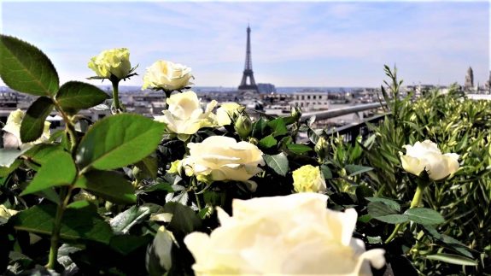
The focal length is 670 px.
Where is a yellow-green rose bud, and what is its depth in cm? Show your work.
Position in the image: (112, 63)
Edges: (89, 66), (129, 61)
Apparent size = √((129 − 89)² + (66 − 61)²) = 40 px
Physical size ≈ 5.1 cm
Depth = focal length × physical size / apparent size = 670 × 5.1 / 40 = 85.4 cm
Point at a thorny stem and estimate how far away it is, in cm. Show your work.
Position in the image: (63, 193)
Edges: (53, 268), (55, 99)
Apparent size = √((55 − 53)² + (268 − 99)²) = 169 px
Physical size ≈ 12.8 cm
Depth = focal length × physical size / apparent size = 670 × 12.8 / 169 = 50.7 cm
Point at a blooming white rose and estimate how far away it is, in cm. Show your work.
Position in the image: (223, 160)
Edges: (184, 159), (264, 161)
Apparent size = √((264 − 184)² + (161 − 159)²) = 80 px
Physical size ≈ 7.4 cm
Depth = focal length × physical size / apparent size = 670 × 7.4 / 80 = 62.0 cm
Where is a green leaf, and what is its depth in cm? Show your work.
Position in the image: (70, 222)
Edges: (10, 218), (110, 227)
Apparent size = √((110 − 10)² + (227 − 218)²) = 100 px
Physical size ≈ 7.9 cm
Depth = focal length × physical size / apparent size = 670 × 7.9 / 100 = 52.9 cm
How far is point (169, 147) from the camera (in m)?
0.813
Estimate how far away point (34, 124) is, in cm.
54.9
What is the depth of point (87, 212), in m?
0.527
